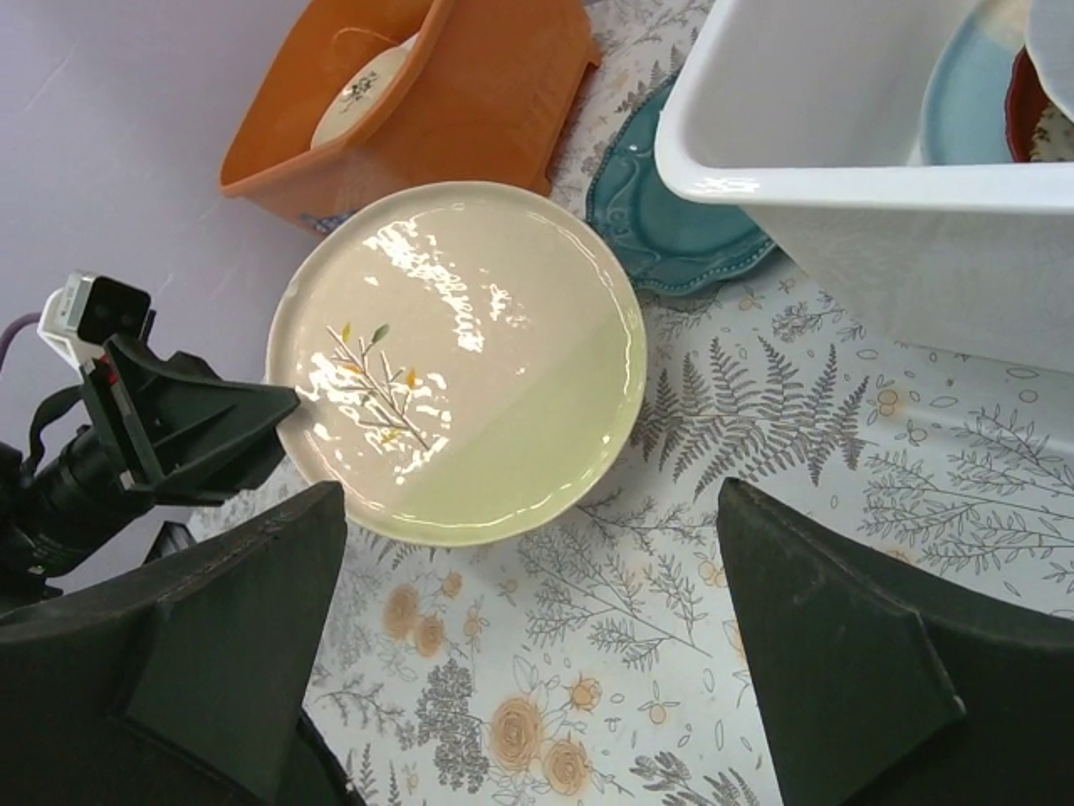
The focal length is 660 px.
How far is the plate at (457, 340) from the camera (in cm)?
37.5
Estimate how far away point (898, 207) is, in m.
0.17
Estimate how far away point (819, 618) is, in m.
0.10
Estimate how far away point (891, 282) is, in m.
0.24
